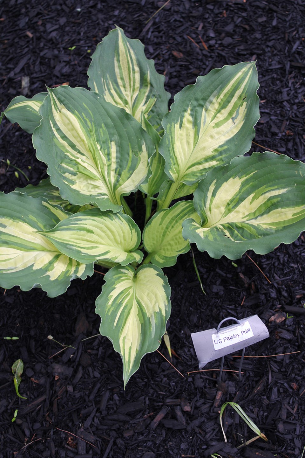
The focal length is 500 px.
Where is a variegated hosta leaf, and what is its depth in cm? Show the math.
Pixel: (210, 124)
Opposite edges: (163, 206), (252, 62)
Apparent span = sqrt((252 - 163)^2 + (206 - 62)^2) = 169 px
Real span ≈ 20.4 cm
Depth = focal length * real span / apparent span = 500 * 20.4 / 169 = 60.4 cm
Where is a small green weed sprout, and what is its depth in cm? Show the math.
Pixel: (244, 419)
Opposite edges: (222, 405), (267, 440)
Apparent span = sqrt((267 - 222)^2 + (440 - 405)^2) = 57 px
Real span ≈ 6.8 cm
Depth = focal length * real span / apparent span = 500 * 6.8 / 57 = 59.6 cm
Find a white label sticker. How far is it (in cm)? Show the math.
Pixel: (232, 336)
Opposite edges: (213, 343), (251, 329)
Apparent span = sqrt((251 - 213)^2 + (343 - 329)^2) = 40 px
Real span ≈ 4.5 cm
Depth = focal length * real span / apparent span = 500 * 4.5 / 40 = 56.2 cm
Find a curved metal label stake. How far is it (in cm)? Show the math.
Pixel: (228, 339)
Opposite edges: (196, 351), (264, 325)
Apparent span = sqrt((264 - 196)^2 + (351 - 325)^2) = 73 px
Real span ≈ 8.1 cm
Depth = focal length * real span / apparent span = 500 * 8.1 / 73 = 55.5 cm
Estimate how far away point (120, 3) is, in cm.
87.8
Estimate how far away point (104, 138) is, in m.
0.599
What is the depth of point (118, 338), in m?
0.559
